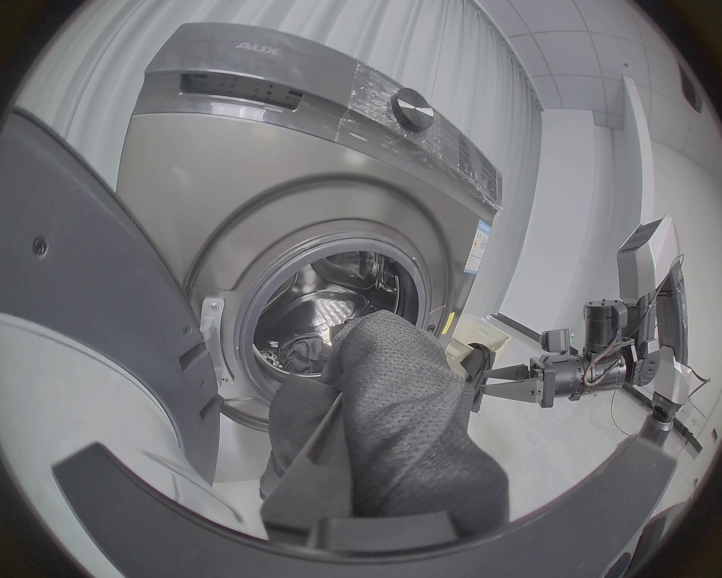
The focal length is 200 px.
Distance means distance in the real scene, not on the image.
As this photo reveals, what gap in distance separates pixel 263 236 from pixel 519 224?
7.916ft

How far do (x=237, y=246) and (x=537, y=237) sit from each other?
2.737 metres

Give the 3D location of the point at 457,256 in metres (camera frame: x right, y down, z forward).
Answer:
(0.179, -0.060, 0.339)

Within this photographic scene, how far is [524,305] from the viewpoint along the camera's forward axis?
1.924 m

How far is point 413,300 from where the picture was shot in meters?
0.357

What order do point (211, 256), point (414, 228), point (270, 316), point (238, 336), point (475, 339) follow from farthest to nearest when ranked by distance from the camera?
point (475, 339) → point (270, 316) → point (414, 228) → point (238, 336) → point (211, 256)

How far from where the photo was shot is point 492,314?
2149 mm

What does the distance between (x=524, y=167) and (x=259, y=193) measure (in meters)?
2.444

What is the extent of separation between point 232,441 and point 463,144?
0.628 meters

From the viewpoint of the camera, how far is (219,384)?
215 millimetres

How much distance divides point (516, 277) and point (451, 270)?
237.3 centimetres

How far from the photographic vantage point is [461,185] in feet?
0.894

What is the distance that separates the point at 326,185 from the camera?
19.7 cm

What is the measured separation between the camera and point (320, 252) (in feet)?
0.717

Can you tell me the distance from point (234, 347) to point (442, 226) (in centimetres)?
34.2

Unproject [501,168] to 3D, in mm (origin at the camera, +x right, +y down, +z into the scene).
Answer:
(1132, -969, 1212)

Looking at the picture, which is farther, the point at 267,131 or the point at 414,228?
the point at 414,228

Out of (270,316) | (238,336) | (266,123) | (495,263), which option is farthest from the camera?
(495,263)

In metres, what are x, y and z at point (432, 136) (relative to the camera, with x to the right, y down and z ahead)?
(0.096, -0.206, 0.214)

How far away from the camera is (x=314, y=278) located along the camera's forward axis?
541 mm

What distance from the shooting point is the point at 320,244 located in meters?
0.215

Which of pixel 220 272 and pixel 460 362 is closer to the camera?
pixel 220 272
